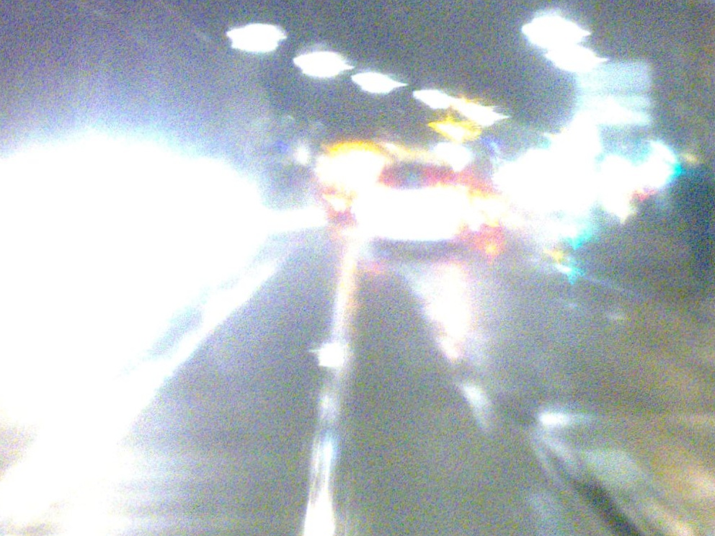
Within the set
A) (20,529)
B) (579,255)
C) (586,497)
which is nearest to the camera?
(20,529)

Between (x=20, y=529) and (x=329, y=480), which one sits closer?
(x=20, y=529)

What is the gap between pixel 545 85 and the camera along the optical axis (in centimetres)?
7025

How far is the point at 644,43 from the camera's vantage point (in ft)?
199

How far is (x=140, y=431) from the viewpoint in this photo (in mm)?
14707

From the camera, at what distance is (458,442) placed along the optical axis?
48.7 ft

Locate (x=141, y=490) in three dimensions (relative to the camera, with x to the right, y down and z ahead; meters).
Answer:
(-1.08, 1.11, 12.40)

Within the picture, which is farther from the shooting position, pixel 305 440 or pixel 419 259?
pixel 419 259

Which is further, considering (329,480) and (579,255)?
(579,255)

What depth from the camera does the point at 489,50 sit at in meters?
61.2

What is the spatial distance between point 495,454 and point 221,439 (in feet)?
5.62

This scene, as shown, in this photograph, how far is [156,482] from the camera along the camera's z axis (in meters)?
12.9

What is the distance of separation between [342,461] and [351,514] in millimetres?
2247

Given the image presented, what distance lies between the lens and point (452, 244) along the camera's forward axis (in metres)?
50.0

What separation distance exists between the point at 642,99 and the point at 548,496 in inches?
1935

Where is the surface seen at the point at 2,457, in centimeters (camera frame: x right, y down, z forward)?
(-200, 106, 1394)

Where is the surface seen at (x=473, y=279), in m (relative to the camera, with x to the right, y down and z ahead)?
(2.34, 0.23, 49.84)

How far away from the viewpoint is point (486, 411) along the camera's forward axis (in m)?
17.0

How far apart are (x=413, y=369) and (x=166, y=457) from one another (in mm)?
6595

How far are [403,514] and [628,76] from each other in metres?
50.3

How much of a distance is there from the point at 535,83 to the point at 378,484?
48.8m

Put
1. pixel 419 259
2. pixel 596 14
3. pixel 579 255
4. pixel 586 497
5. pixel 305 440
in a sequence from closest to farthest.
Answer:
pixel 586 497, pixel 305 440, pixel 419 259, pixel 596 14, pixel 579 255

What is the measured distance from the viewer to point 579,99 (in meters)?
61.1
